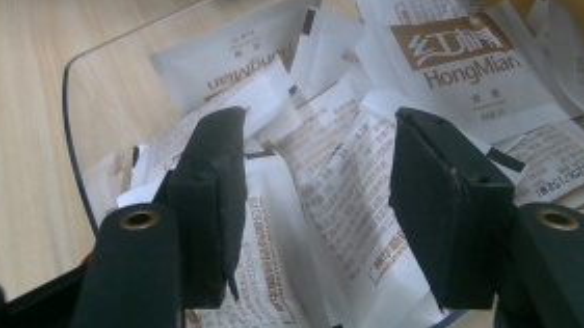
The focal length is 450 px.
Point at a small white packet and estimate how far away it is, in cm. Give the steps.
Position in the image: (208, 63)
Opposite edges: (167, 84), (302, 21)
Size in pixels = √((302 - 167)² + (84 - 21)²) = 149 px
Actual size ≈ 5.5 cm
Depth = focal length × actual size / size in pixels = 450 × 5.5 / 149 = 16.6 cm
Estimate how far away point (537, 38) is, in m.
0.157
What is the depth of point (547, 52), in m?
0.154
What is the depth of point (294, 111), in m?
0.145
